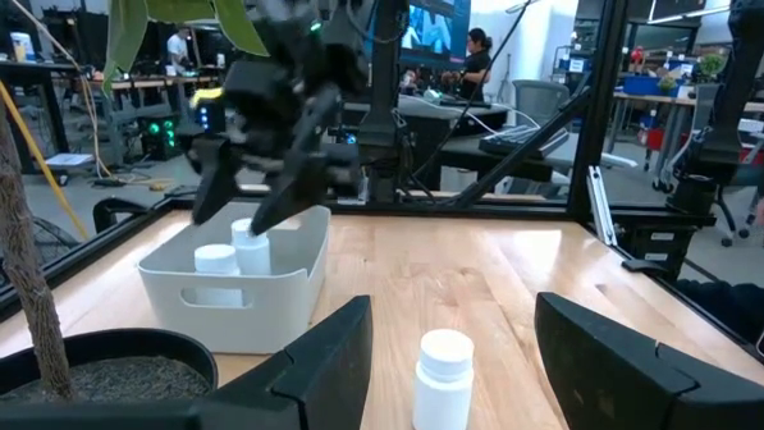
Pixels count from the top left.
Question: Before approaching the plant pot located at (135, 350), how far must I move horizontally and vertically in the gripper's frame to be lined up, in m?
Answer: left by 0.180, down by 0.095

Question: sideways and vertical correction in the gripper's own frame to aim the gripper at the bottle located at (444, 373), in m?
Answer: right by 0.011, down by 0.125

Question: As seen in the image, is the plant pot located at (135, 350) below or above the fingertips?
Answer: below

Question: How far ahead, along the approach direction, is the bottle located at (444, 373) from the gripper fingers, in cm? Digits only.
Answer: 13.2

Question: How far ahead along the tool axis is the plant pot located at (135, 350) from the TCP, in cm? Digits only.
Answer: 11.4

